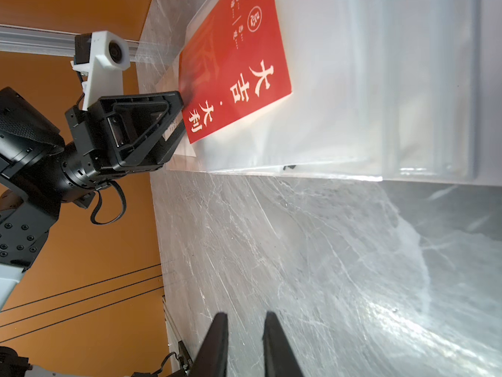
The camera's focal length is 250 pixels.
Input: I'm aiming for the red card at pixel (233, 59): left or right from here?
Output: left
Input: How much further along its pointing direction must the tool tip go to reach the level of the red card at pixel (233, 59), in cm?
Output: 15.4cm
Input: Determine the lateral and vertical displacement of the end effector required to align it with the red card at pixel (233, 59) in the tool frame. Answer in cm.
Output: 1.0cm to the left and 8.1cm up
